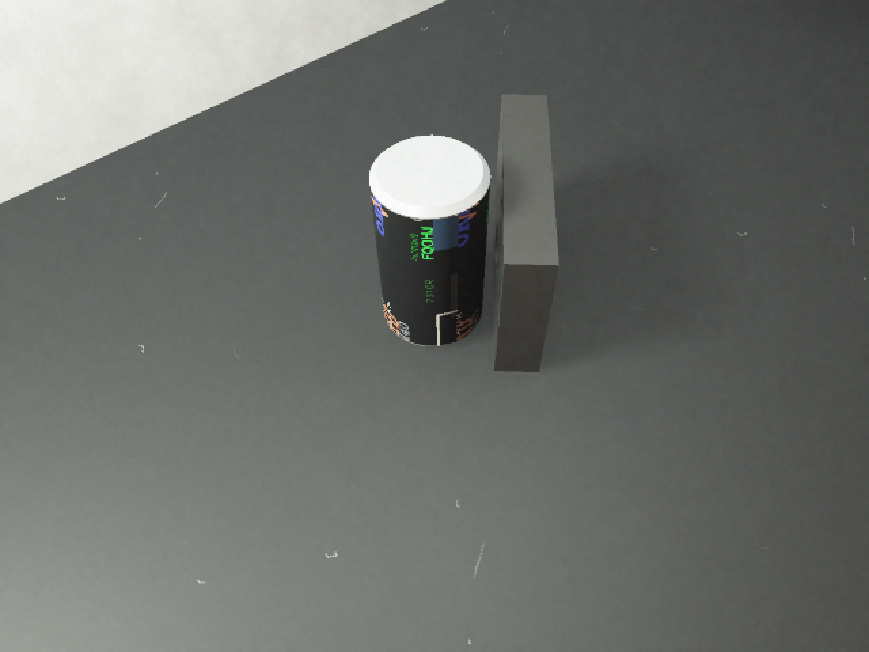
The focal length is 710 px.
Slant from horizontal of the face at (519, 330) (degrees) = 90 deg
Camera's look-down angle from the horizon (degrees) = 53 deg
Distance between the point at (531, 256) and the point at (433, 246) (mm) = 53 mm
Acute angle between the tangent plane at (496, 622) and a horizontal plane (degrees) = 0 deg
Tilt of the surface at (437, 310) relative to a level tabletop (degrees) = 90 deg
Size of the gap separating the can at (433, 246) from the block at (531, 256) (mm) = 8 mm
